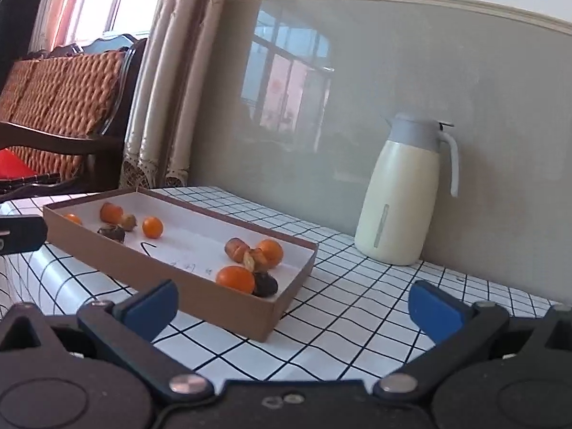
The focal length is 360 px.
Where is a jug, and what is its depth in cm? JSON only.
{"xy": [397, 210], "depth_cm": 61.5}
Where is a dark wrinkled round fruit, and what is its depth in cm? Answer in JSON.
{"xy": [267, 286], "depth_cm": 40.9}
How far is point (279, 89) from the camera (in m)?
0.87
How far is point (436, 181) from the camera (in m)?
0.62
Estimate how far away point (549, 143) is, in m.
0.58
